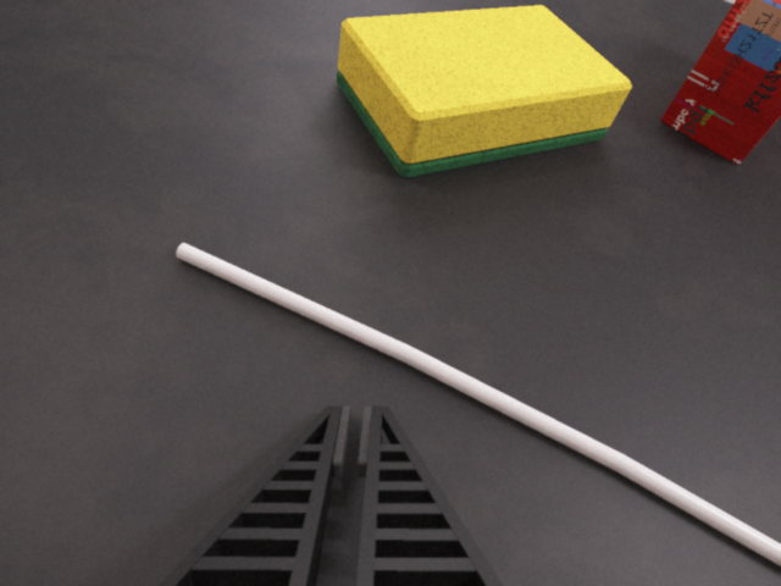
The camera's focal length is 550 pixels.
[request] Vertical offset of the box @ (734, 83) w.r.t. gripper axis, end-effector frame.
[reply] Up: 8.9 cm
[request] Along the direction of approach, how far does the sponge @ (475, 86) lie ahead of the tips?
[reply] 9.6 cm
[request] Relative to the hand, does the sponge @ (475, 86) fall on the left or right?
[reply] Right
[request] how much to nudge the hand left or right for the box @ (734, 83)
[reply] Right: 16.1 cm
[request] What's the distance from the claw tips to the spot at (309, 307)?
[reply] 3.7 cm
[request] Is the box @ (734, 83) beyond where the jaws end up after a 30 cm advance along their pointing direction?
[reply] No
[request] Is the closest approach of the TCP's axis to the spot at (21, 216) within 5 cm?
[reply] No
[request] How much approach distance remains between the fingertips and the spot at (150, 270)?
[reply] 3.3 cm
